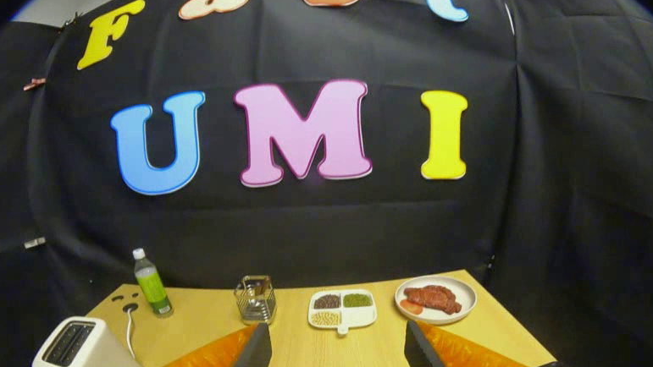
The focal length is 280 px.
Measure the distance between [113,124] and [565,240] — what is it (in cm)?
148.5

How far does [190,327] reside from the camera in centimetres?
50.5

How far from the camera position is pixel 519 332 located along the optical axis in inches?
14.74

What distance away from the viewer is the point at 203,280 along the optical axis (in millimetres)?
734

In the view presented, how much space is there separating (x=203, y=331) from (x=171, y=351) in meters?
0.101

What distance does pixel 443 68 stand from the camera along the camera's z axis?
2.357ft

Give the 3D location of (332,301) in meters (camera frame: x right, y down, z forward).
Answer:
(0.012, 0.318, 0.600)

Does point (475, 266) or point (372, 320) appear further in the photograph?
point (475, 266)

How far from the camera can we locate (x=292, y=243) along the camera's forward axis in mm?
737

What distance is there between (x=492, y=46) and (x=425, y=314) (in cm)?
97.5

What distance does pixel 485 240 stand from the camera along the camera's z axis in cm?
79.2

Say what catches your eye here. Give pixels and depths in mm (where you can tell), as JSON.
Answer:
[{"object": "green-labelled bottle", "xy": [151, 283], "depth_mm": 535}, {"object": "clear glass holder", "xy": [257, 299]}, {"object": "white toaster", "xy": [74, 356]}]

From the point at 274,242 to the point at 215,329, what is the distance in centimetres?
31.5

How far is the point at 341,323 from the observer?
1.680 feet

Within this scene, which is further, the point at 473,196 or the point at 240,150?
the point at 473,196

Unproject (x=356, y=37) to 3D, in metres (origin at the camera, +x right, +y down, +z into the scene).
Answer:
(0.077, -0.485, 0.690)

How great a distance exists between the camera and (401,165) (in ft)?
2.420

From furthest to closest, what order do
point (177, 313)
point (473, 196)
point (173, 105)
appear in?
point (473, 196) → point (173, 105) → point (177, 313)
